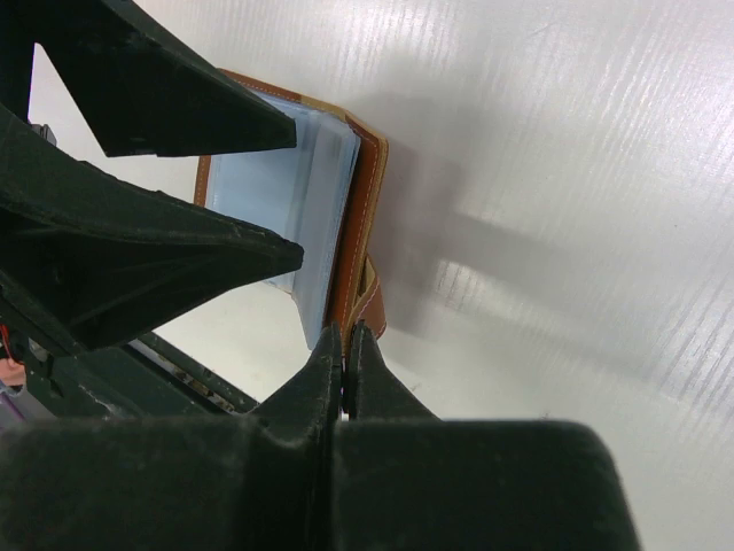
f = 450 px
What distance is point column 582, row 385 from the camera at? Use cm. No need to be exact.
Depth: 19 cm.
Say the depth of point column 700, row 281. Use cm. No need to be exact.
Estimated at 16 cm.
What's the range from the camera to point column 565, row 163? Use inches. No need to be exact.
Around 7 in.
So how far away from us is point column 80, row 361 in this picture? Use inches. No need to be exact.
The camera is 15 in from point column 80, row 361.
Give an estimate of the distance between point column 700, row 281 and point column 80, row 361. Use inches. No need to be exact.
17 in
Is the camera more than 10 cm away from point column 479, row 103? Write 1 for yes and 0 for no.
1
